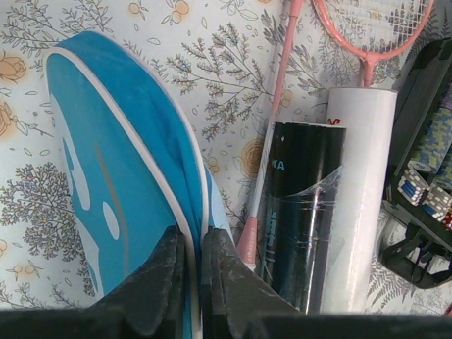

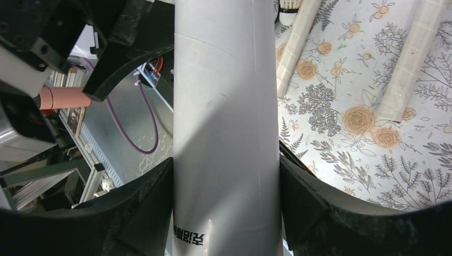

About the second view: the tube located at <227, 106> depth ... 11 cm
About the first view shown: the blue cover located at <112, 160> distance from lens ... 17 cm
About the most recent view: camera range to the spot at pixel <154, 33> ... 20 cm
